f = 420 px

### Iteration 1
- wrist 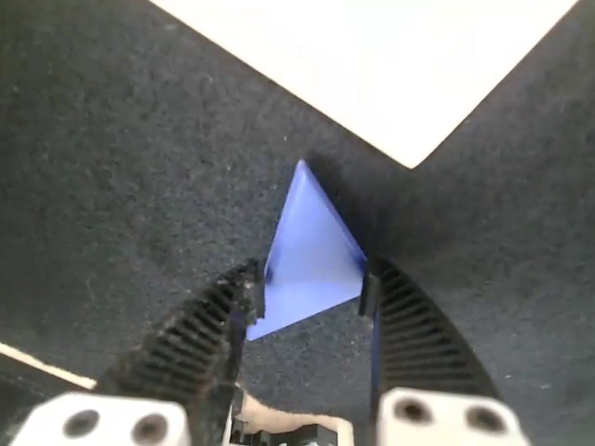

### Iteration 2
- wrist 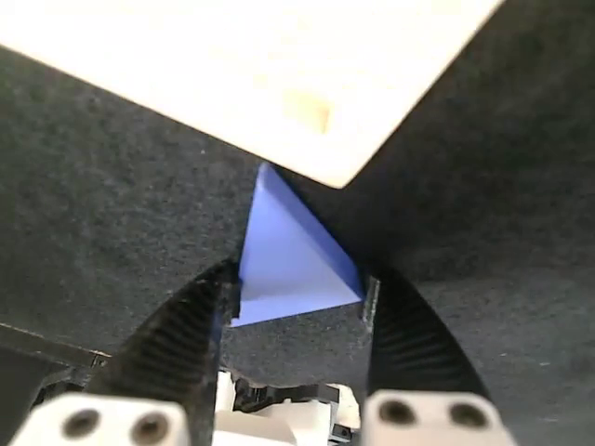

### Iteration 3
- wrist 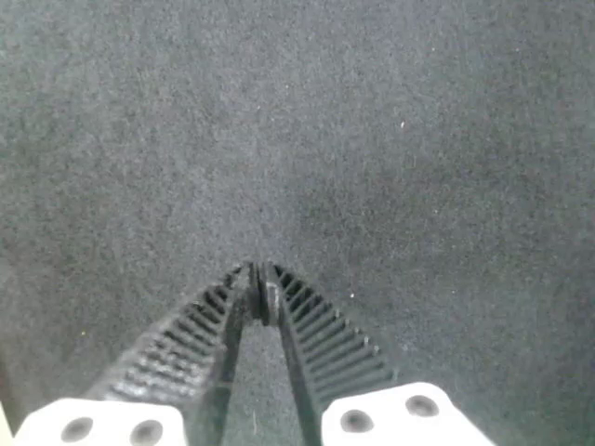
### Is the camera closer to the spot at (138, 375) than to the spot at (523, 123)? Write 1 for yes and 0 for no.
1

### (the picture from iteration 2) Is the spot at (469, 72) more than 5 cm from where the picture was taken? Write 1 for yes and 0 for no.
1

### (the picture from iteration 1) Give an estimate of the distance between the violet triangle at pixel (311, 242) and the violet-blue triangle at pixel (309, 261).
0.7 cm

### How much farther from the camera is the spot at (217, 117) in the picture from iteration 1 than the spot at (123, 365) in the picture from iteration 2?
2.1 cm

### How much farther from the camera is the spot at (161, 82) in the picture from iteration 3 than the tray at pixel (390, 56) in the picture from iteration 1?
5.4 cm

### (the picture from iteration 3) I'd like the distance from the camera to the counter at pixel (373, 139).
14.6 cm

